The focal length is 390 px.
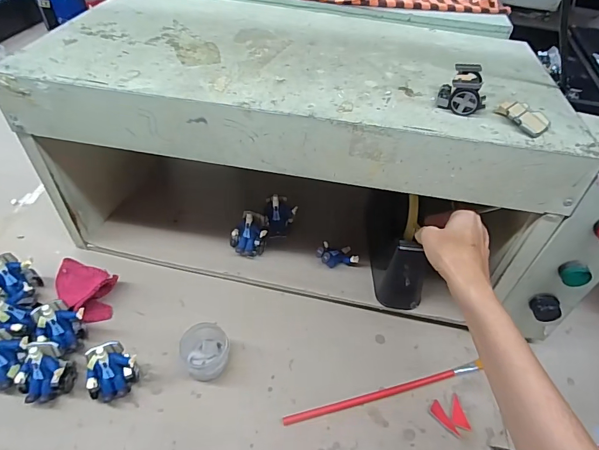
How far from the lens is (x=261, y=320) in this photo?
53.8cm

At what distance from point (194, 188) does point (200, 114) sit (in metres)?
0.246

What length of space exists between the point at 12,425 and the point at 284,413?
11.19 inches

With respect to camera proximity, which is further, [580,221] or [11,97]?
[11,97]

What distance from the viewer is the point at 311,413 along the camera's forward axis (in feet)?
1.515

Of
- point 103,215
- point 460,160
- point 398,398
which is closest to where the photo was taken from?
point 460,160

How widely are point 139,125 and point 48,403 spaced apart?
12.52 inches

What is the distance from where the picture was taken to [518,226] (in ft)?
1.332

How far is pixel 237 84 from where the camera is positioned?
38.5 cm

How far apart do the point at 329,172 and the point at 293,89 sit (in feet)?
0.300

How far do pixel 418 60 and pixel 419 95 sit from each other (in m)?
0.088

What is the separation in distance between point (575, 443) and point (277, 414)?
0.294 m

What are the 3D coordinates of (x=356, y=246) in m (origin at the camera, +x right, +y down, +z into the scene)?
(0.088, 0.031, 0.586)

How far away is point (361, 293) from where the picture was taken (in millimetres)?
537

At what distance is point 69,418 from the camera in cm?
45.8

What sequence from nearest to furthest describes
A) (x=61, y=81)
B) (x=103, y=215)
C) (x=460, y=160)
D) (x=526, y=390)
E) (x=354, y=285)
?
1. (x=526, y=390)
2. (x=460, y=160)
3. (x=61, y=81)
4. (x=354, y=285)
5. (x=103, y=215)

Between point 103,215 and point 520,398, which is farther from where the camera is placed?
point 103,215

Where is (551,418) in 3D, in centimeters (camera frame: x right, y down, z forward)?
(18.0, 13.6, 27.8)

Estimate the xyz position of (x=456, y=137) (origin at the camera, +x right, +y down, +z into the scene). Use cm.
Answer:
(14.0, -7.8, 33.0)

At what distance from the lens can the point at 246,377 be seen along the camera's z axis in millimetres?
488

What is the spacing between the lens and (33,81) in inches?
15.21

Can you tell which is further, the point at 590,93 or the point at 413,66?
the point at 590,93

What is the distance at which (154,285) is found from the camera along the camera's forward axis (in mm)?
571
